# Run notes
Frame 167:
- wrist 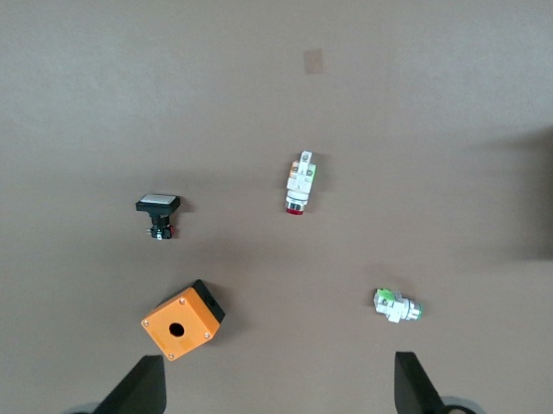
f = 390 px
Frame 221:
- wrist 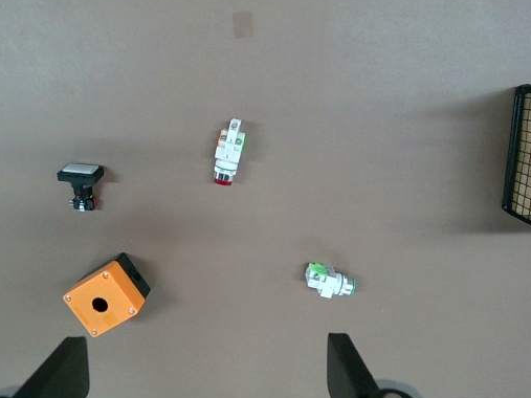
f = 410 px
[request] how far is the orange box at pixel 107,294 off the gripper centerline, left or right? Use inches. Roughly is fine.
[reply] left 6 inches
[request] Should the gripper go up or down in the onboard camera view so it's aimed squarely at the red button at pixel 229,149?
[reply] up
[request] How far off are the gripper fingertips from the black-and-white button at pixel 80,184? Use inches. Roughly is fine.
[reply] 16 inches
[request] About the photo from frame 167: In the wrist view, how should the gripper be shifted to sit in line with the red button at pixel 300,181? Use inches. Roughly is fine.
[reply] right 0 inches and up 3 inches
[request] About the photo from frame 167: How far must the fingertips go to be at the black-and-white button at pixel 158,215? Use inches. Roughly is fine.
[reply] 16 inches
